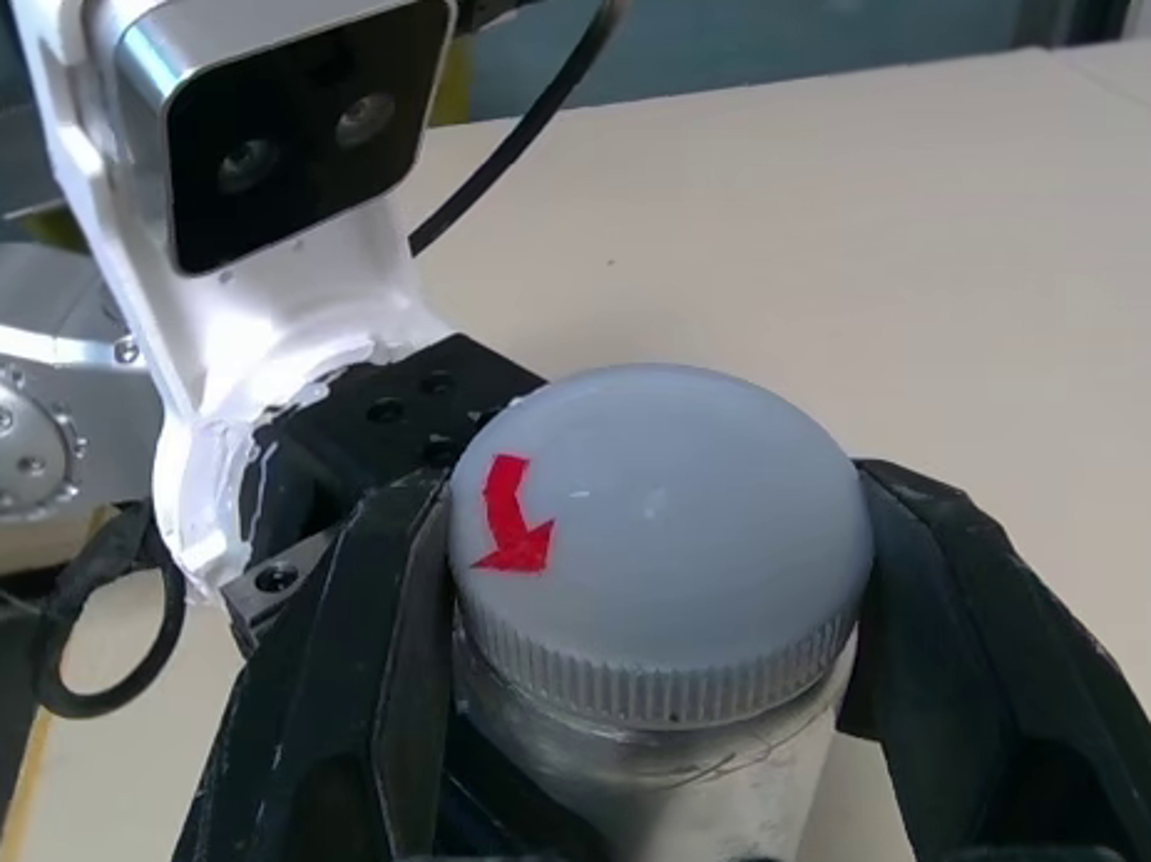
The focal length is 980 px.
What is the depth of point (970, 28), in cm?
155.3
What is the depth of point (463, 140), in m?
0.659
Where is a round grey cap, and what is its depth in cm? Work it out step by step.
Location: (664, 527)
Edge pixels: (451, 546), (871, 546)
Size in the image = 871 - 451 = 420 px
Actual size ~ 5.0 cm
Distance from the camera = focal length * actual size / size in the image = 980 * 5.0 / 420 = 11.7 cm
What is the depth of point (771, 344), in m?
0.438
